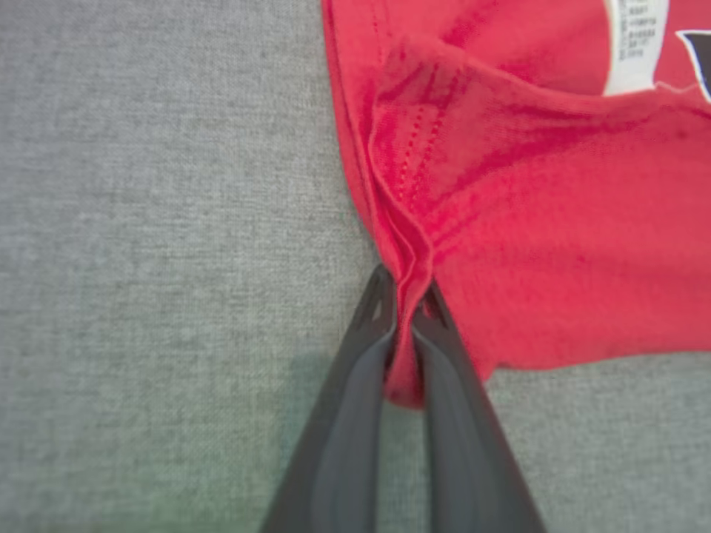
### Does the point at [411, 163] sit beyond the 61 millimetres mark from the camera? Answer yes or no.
yes

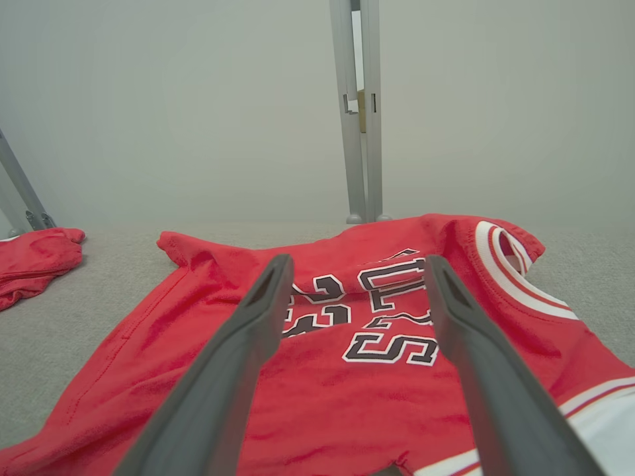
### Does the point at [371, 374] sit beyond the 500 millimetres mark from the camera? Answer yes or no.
no

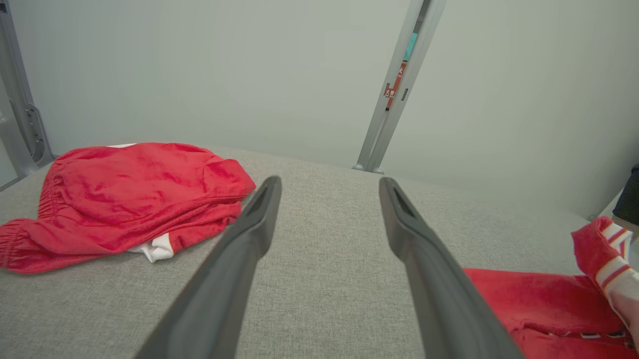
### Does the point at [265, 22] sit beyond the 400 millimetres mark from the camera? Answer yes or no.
yes

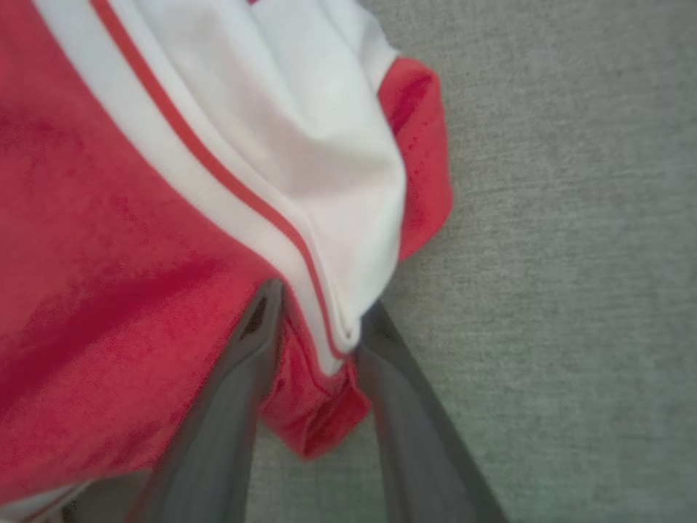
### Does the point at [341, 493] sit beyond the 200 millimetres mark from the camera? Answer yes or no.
no

